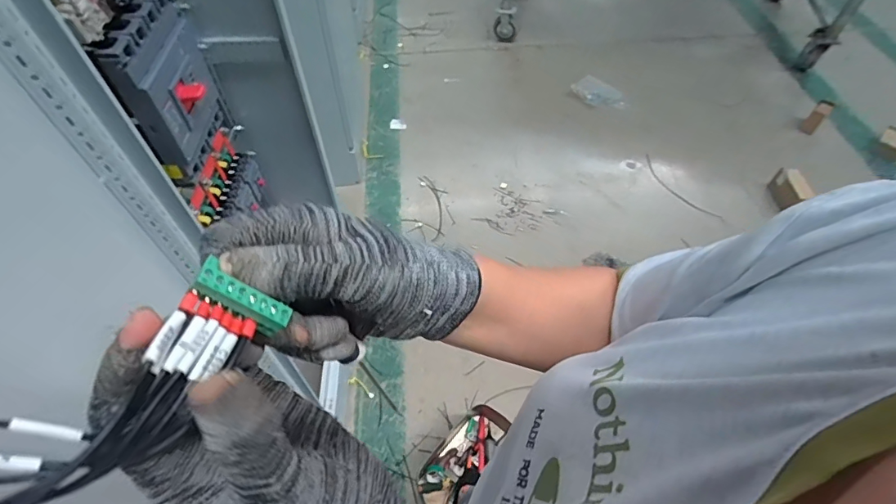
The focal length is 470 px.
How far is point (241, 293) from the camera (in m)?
0.198
